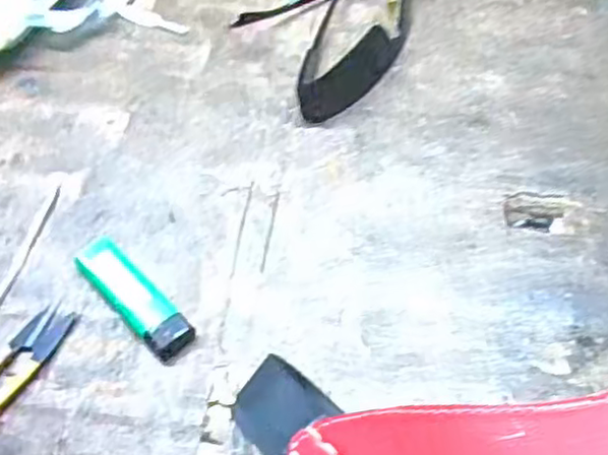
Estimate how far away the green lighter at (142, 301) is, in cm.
37.0
